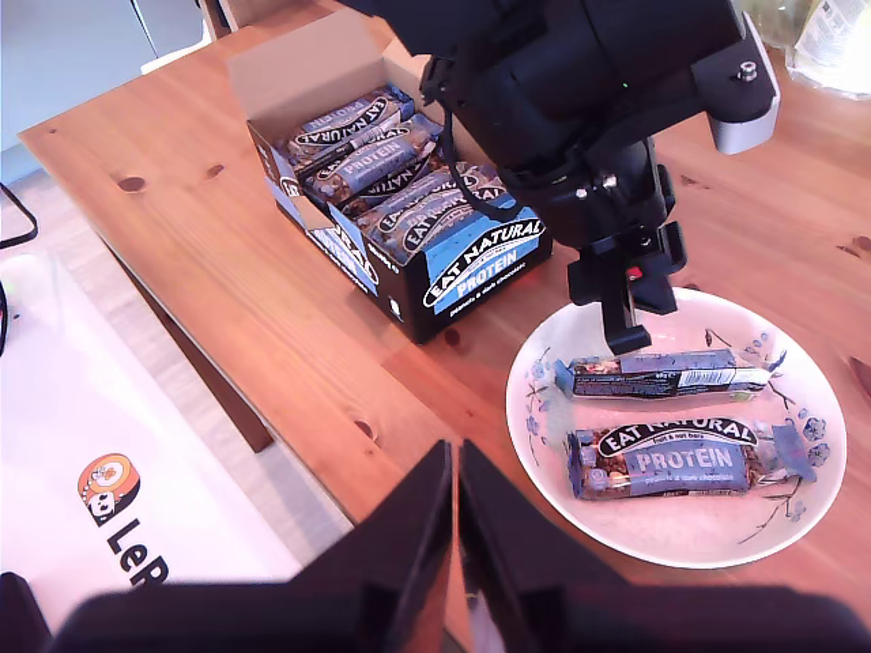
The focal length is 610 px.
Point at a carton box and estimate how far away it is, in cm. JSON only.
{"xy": [294, 78], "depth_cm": 53.5}
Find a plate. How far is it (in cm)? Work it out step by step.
Pixel: (675, 531)
Endpoints: (518, 455), (838, 406)
Size in pixels = sqrt((838 - 518)^2 + (455 - 406)^2) = 324 px
True size ≈ 18.9 cm
Depth = focal length * true size / size in pixels = 610 * 18.9 / 324 = 35.6 cm
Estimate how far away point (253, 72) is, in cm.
51.6
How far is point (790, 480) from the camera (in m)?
0.358
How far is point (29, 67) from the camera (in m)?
1.812
